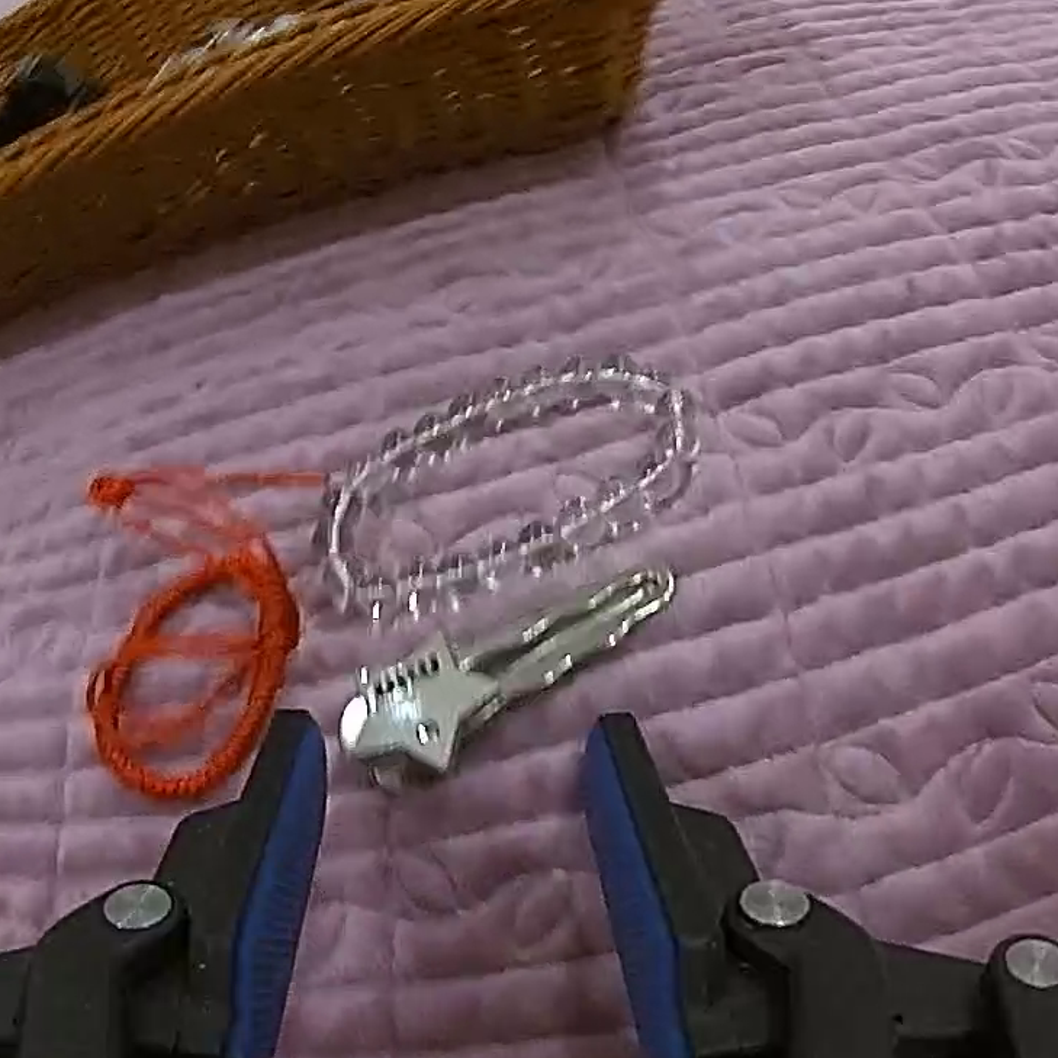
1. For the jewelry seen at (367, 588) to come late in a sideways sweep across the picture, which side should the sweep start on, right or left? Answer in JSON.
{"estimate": "right"}
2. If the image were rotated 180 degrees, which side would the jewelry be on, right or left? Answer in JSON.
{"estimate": "right"}
